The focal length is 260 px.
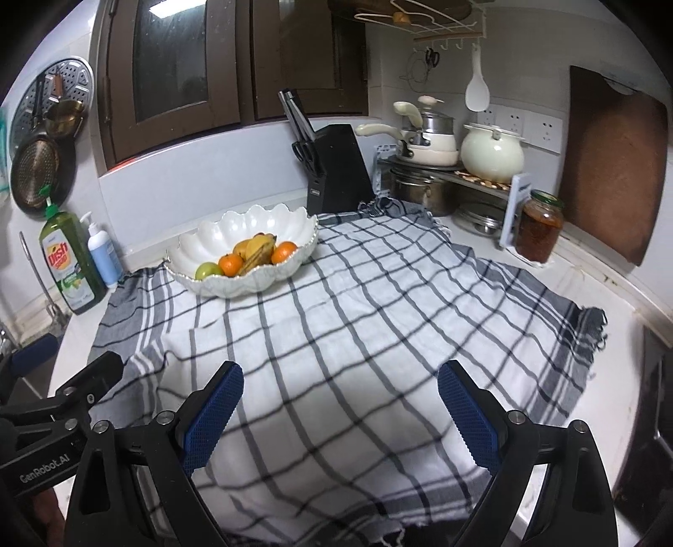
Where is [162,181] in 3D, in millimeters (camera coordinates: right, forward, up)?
(-401, 451, 244)

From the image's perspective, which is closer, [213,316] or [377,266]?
[213,316]

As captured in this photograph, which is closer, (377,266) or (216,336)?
(216,336)

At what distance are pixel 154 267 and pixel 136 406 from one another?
364 millimetres

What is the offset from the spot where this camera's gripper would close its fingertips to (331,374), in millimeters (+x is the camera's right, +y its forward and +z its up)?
(-11, 145, -56)

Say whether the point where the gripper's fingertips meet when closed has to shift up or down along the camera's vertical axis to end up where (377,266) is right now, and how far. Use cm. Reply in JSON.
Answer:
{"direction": "up", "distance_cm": 7.7}

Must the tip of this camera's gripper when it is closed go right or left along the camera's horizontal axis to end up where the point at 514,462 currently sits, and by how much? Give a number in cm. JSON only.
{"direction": "right", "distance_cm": 4.5}

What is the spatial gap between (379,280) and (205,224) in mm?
379

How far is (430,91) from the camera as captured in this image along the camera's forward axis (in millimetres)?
543

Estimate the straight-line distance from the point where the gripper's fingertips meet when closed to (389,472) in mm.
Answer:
142

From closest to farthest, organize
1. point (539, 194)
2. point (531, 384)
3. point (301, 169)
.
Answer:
point (531, 384) → point (539, 194) → point (301, 169)

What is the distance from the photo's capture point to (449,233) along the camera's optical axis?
1.772 ft

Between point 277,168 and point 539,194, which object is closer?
point 539,194

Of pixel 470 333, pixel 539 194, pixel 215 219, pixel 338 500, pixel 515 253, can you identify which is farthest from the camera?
pixel 215 219

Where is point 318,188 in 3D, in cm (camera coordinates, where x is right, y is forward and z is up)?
(-5.0, 57.9, 23.9)

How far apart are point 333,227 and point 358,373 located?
38.3 cm

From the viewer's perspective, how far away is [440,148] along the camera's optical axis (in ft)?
1.753

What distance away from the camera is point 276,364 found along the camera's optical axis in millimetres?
287

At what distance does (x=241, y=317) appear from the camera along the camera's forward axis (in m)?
0.353

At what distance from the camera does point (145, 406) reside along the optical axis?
0.223 metres

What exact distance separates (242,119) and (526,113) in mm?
719

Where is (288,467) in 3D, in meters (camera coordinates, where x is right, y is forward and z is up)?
(-0.046, 0.190, -0.159)

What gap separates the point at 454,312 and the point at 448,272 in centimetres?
9.9

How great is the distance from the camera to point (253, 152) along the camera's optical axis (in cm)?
53.6

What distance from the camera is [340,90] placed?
1.980 ft

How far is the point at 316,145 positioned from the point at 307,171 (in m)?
0.125

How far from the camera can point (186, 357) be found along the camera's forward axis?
0.956ft
